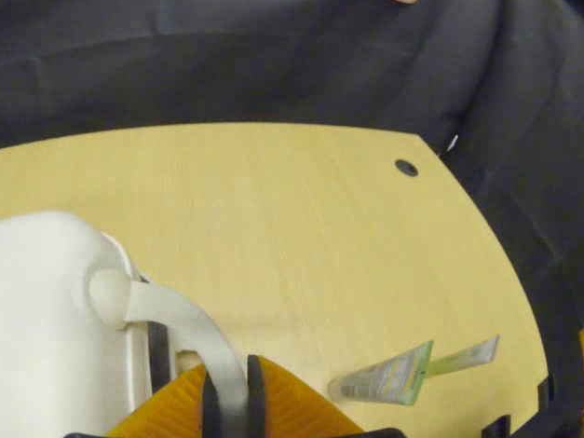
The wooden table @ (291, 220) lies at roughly 48 cm from the camera.
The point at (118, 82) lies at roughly 57 cm from the camera.
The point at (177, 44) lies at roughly 54 cm from the camera.
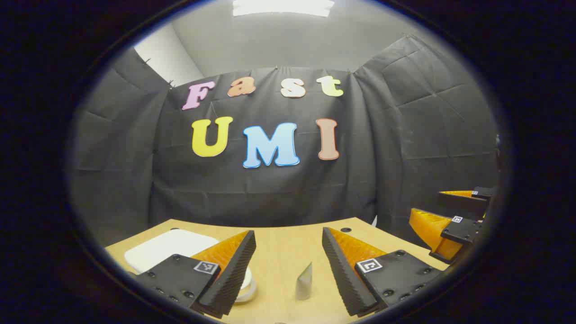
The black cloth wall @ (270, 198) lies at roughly 92 cm from the camera.
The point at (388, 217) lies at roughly 72 cm from the camera.
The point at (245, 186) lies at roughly 92 cm from the camera.
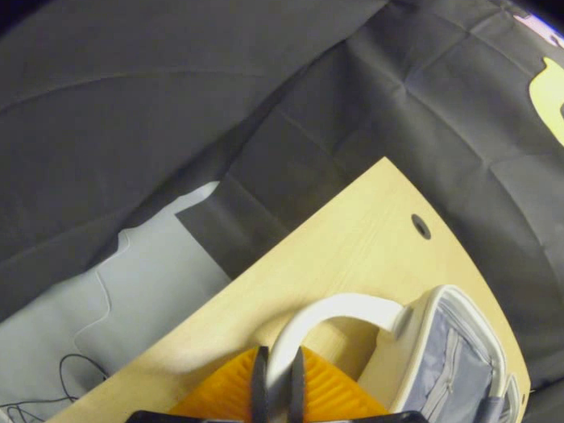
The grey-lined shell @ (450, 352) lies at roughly 18 cm from the camera.
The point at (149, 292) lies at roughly 72 cm from the camera.
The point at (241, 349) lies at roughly 15 cm from the camera.
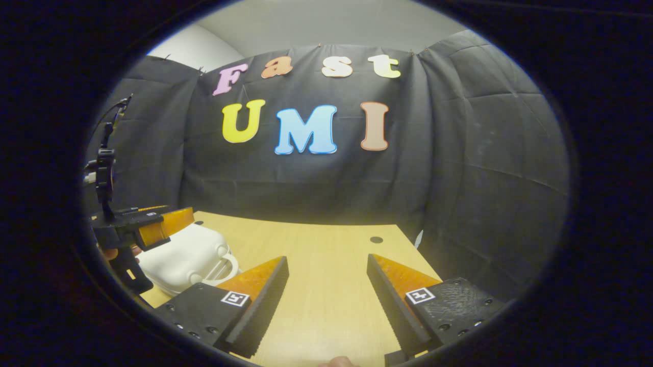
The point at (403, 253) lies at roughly 54 cm from the camera.
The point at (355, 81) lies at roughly 66 cm from the camera.
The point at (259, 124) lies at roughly 74 cm from the camera.
